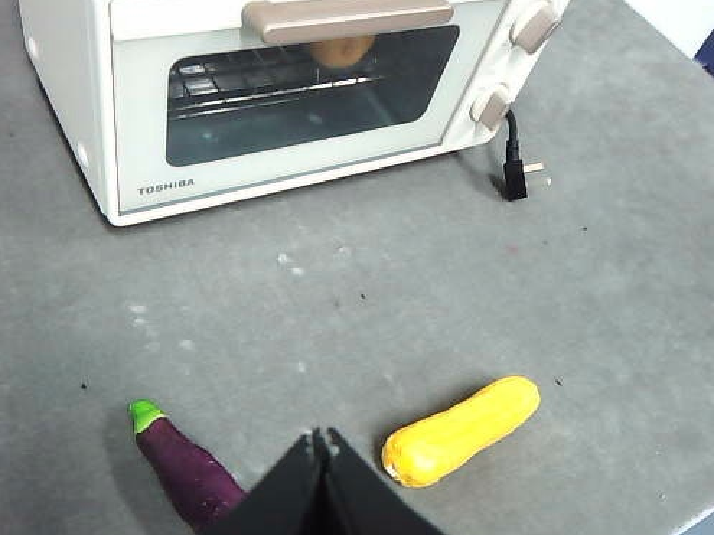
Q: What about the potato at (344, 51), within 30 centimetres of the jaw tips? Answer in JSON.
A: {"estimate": false}
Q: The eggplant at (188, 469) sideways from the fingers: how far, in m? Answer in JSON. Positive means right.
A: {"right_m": -0.077}
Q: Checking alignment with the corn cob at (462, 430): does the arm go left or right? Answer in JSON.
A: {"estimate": "right"}
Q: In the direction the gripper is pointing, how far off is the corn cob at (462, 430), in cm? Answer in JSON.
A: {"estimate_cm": 26.9}
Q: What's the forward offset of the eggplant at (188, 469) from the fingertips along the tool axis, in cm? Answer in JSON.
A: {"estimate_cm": 21.8}
